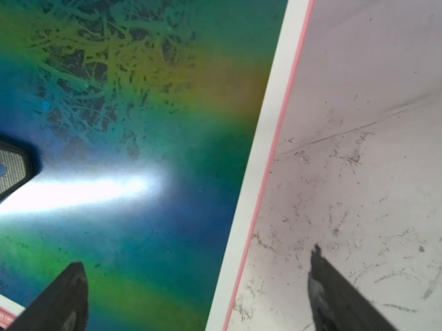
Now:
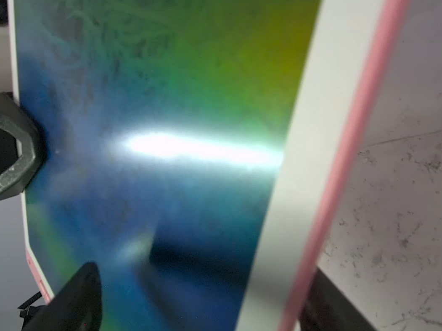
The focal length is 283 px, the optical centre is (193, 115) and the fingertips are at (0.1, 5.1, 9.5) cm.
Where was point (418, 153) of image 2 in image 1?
[342, 150]
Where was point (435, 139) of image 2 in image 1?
[354, 136]
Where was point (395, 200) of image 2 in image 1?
[326, 194]
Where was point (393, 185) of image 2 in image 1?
[324, 180]
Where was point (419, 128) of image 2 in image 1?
[342, 127]
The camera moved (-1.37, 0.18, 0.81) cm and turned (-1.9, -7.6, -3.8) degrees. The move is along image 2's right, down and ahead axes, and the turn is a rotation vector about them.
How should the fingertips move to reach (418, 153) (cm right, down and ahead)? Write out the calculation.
Match in image 1: (342, 150)
Lens distortion: small
With the camera's turn undone = (342, 150) rotated by (1.9, 7.6, 3.8) degrees = (390, 155)
Parallax in x = 390 − 418 = -28 px
Pixels from centre = 390 − 193 = 197 px
Depth = (focal length × move right − pixels from centre × move ahead) ÷ parallax = (283 × (-1.37) − 197 × 0.81) ÷ (-28) = (-387.71 − 159.57) ÷ (-28) = -547.28 ÷ (-28) = 19.5 cm
Right of the camera = (x − centre x) × depth ÷ focal length = (418 − 193) × 19.5 ÷ 283 = 15.5 cm
Down from the camera = (y − centre y) × depth ÷ focal length = (153 − 115) × 19.5 ÷ 283 = 2.6 cm
From the fingertips = (right, down, depth) − fingertips = (15.5, 2.6, 19.5) − (0.1, 5.1, 9.5) = (15.4, -2.5, 10.0) cm
Between the fingers? no
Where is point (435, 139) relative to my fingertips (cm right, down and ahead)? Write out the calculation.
Match in image 1: (354, 136)
Lens distortion: small
With the camera's turn undone = (354, 136) rotated by (1.9, 7.6, 3.8) degrees = (406, 141)
Parallax in x = 406 − 435 = -29 px
Pixels from centre = 406 − 193 = 213 px
Depth = (focal length × move right − pixels from centre × move ahead) ÷ parallax = (283 × (-1.37) − 213 × 0.81) ÷ (-29) = (-387.71 − 172.53) ÷ (-29) = -560.24 ÷ (-29) = 19.3 cm
Right of the camera = (x − centre x) × depth ÷ focal length = (435 − 193) × 19.3 ÷ 283 = 16.5 cm
Down from the camera = (y − centre y) × depth ÷ focal length = (139 − 115) × 19.3 ÷ 283 = 1.6 cm
From the fingertips = (right, down, depth) − fingertips = (16.5, 1.6, 19.3) − (0.1, 5.1, 9.5) = (16.4, -3.5, 9.8) cm
Between the fingers? no
